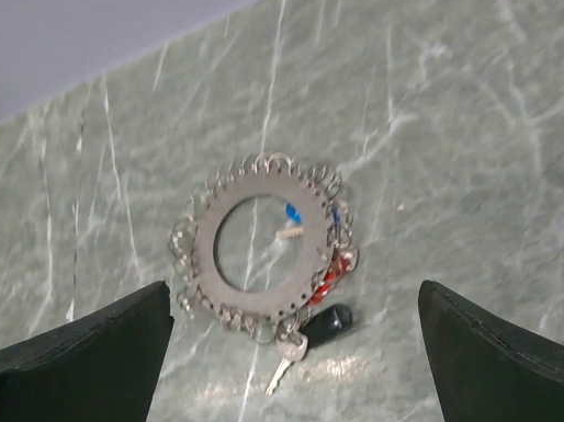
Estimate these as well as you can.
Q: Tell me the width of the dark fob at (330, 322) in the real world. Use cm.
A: Probably around 2.2 centimeters.
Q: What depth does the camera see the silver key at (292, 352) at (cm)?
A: 33.0 centimeters, roughly.
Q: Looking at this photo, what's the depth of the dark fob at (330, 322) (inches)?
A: 12.4 inches.
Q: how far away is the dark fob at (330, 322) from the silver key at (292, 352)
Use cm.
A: Straight line: 4.2 centimeters.
